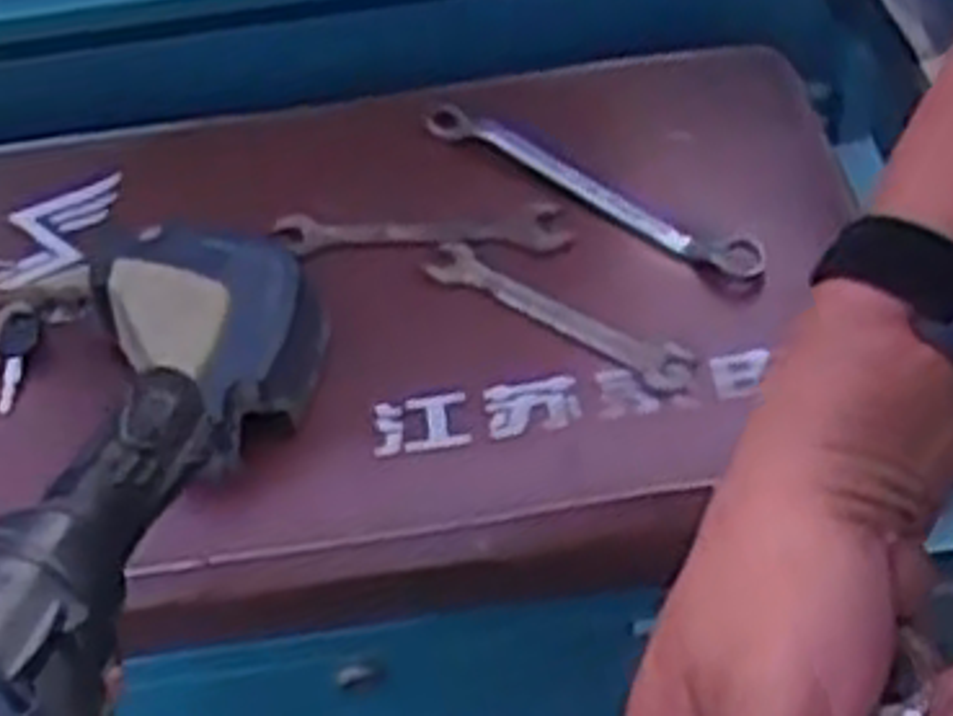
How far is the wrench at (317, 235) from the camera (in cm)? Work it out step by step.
Edge pixels: (272, 233), (564, 227)
Actual size across the view ≈ 16.1 cm
Size in pixels = √((564 - 272)² + (233 - 227)²) = 292 px
Focal length ≈ 1580 px
Distance = focal length × actual size / size in pixels = 1580 × 16.1 / 292 = 87.1 cm
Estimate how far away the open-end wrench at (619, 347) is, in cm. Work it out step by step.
Edge pixels: (437, 248), (693, 377)
Actual size across the view ≈ 14.9 cm
Size in pixels = √((693 - 437)² + (377 - 248)²) = 287 px
Distance = focal length × actual size / size in pixels = 1580 × 14.9 / 287 = 82.0 cm
